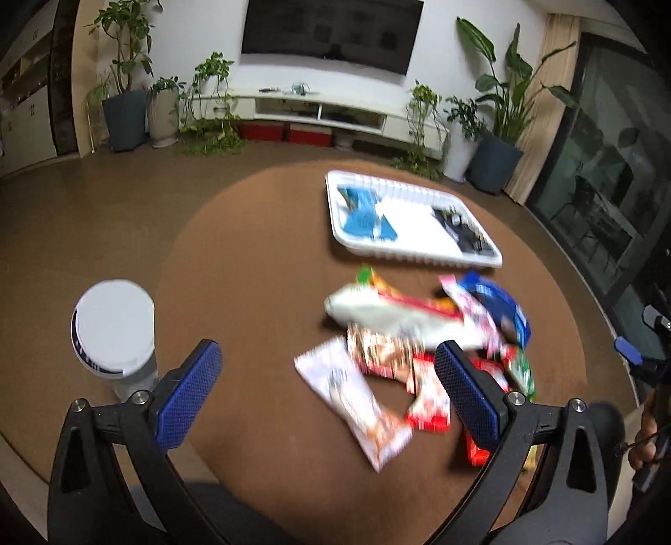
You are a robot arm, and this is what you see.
<question>Taking the white packet seen at (357, 398) as the closer one, how much farther is the blue packet seen at (362, 209), in cm? Just the number.</question>
<answer>18.4</answer>
<question>What's the camera's distance to the white tray seen at (413, 251), in cm? Just the number.</question>
<answer>36.8</answer>
<question>Please tell me the depth of the white-lidded container seen at (113, 327) as seen from the camera. Answer in cm. Just the number.</question>
<answer>34.2</answer>
<question>Tell me how far into the scene point (289, 328) sits, measured from the camera. Answer in cm. Just the number.</question>
<answer>28.2</answer>
<question>Are the camera and the dark packet seen at (466, 233) separated by more than 86 centimetres? Yes or no?</question>
<answer>no</answer>
<question>What's the range from the camera to the round brown desk seen at (251, 251), in cm? Just the number.</question>
<answer>35.6</answer>
<question>which is deeper point (131, 373) or point (289, 86)</question>
<answer>point (289, 86)</answer>
<question>So how far away from us is point (521, 312) in this picture, in cm? Just the number.</question>
<answer>29.3</answer>
